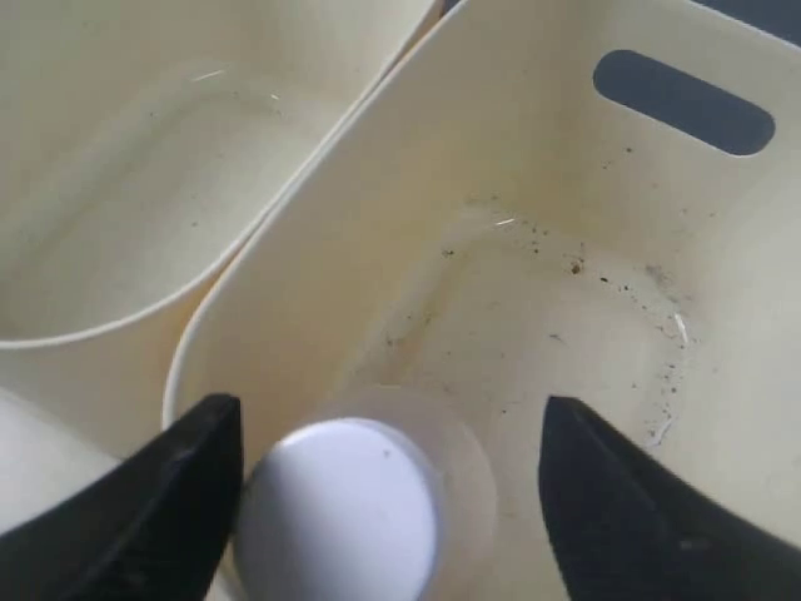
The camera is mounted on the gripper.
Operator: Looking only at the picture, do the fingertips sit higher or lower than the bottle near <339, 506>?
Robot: higher
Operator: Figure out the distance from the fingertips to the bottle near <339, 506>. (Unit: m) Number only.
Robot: 0.024
